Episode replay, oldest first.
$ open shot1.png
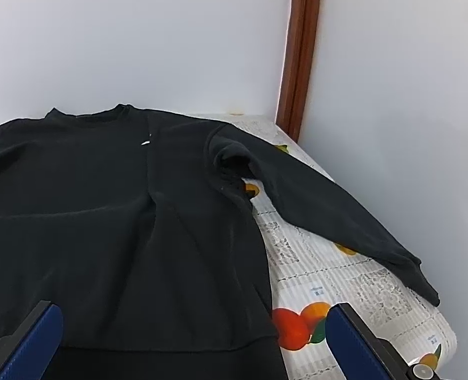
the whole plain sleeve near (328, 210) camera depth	45.1 cm
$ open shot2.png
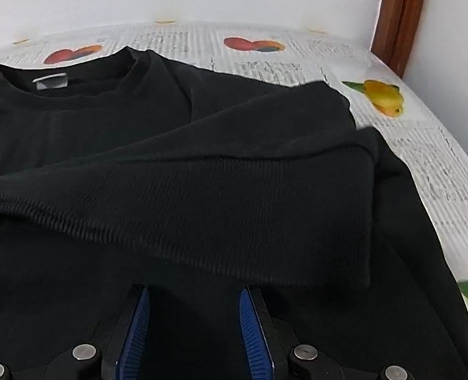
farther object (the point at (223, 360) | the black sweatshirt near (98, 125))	The black sweatshirt near (98, 125)
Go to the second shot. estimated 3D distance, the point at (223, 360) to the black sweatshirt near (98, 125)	17.9 cm
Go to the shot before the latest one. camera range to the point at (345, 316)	9.6 cm
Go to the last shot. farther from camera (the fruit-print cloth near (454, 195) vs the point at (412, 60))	The point at (412, 60)
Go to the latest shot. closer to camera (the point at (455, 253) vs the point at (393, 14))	The point at (455, 253)
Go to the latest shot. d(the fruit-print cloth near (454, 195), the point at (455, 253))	6.7 cm
